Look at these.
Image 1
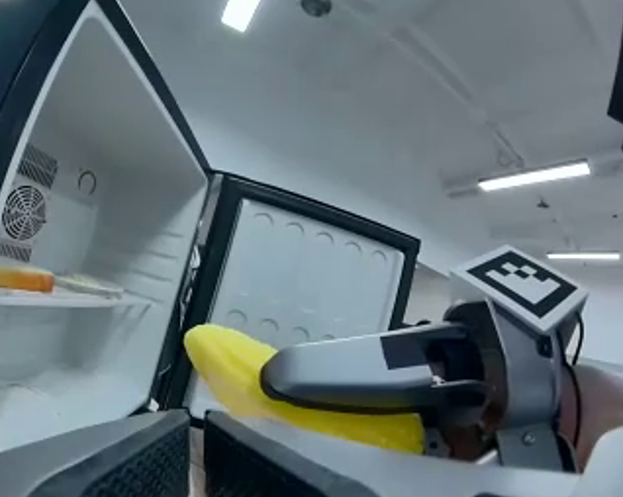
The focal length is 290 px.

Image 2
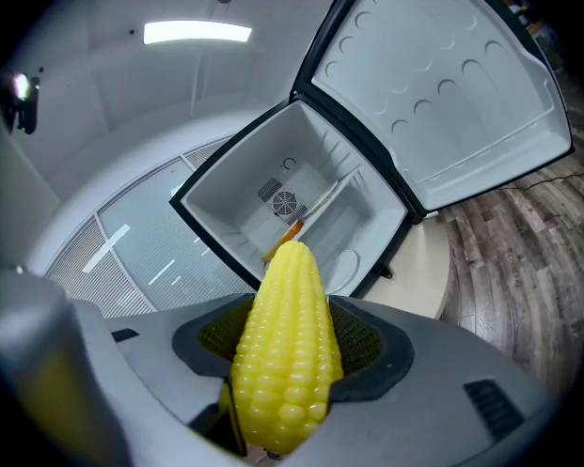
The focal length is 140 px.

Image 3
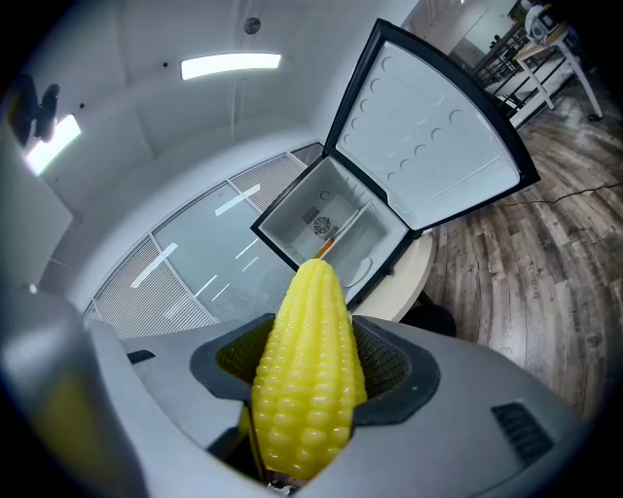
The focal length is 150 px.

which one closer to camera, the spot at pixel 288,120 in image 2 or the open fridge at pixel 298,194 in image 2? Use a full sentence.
Of the spot at pixel 288,120 in image 2 and the open fridge at pixel 298,194 in image 2, nearest the camera position is the spot at pixel 288,120 in image 2.
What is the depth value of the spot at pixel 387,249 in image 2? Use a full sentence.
Relative to the camera, the spot at pixel 387,249 in image 2 sits at a depth of 0.3 metres.
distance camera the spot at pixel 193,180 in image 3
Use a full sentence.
The photo places the spot at pixel 193,180 in image 3 at a depth of 1.5 metres.
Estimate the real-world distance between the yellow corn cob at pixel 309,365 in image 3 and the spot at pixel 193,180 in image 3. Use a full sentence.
In the real scene, the yellow corn cob at pixel 309,365 in image 3 and the spot at pixel 193,180 in image 3 are separated by 2.2 metres, point to point.
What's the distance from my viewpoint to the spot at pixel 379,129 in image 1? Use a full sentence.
Relative to the camera, the spot at pixel 379,129 in image 1 sits at a depth of 3.8 metres.
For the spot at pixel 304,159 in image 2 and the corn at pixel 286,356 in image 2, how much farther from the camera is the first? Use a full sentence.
Along the optical axis, the spot at pixel 304,159 in image 2 is offset behind the corn at pixel 286,356 in image 2 by 0.4 metres.
